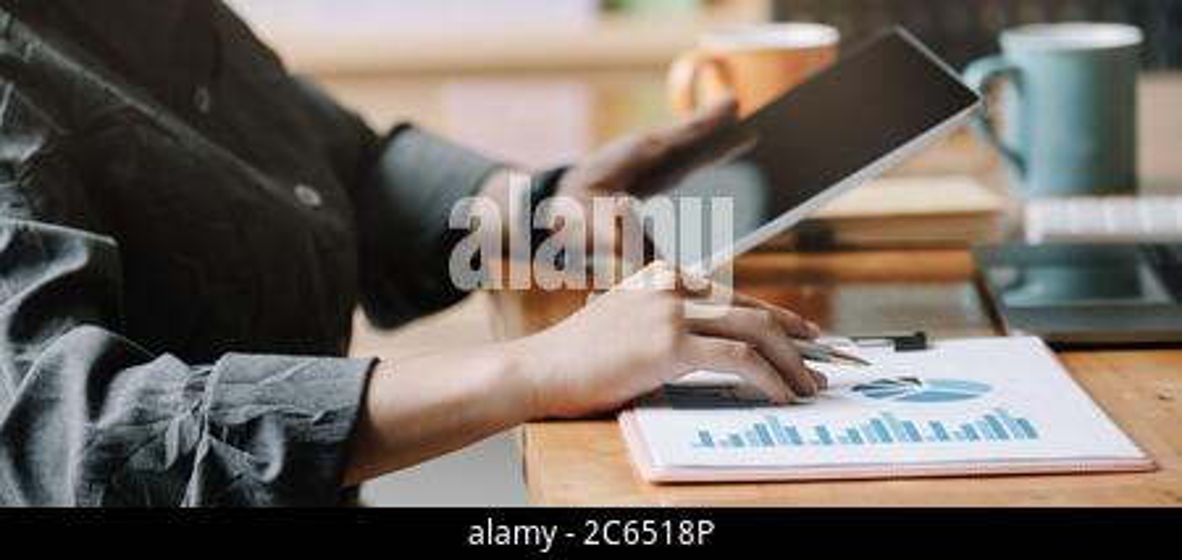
Operator: Camera-to-tablet computer at pixel [812, 148] range?
Robot: approx. 1.94 m
Operator: Quick check: the blue mug at pixel [1065, 106] wider than 0.19 m? (yes/no)
Robot: no
Operator: Tell me the actual length of the orange cup at pixel [749, 64].
Robot: approx. 0.12 m
Operator: I'm trying to figure out if the blue mug at pixel [1065, 106] or the pen at pixel [826, 353] is closer to the camera. Which?
Robot: the pen
